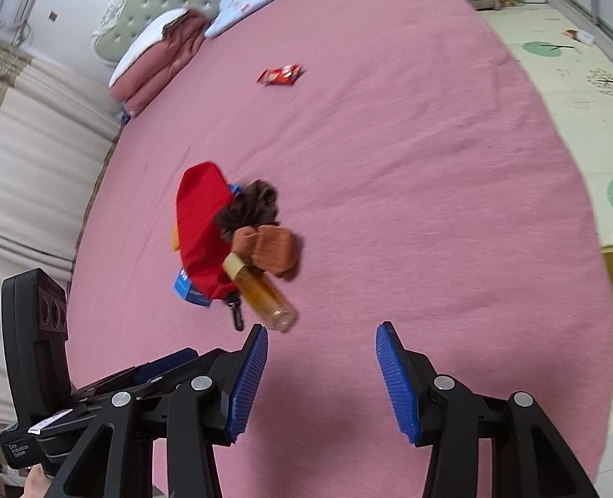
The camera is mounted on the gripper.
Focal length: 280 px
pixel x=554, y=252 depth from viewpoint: 7 inches.
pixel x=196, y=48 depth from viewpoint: 45 inches.
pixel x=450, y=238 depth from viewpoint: 9 inches.
